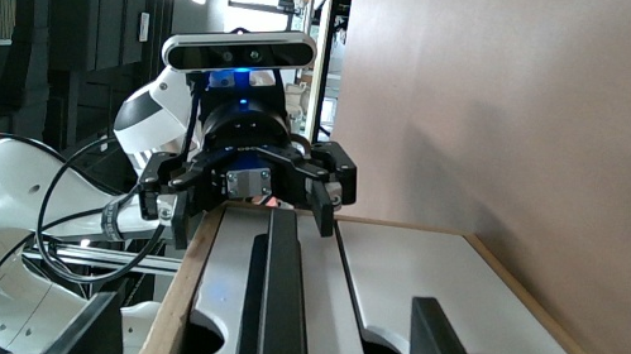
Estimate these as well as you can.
how far ahead of the gripper tips is the bar seen at (277, 317) along its axis
Measure in centimetres. 0.8
sideways move needed to align with the bar seen at (277, 317), in centimetres? Count right as positive. +0.2
vertical gripper-frame offset to the bar seen at (277, 317), in centimetres? Positive means down. +0.8
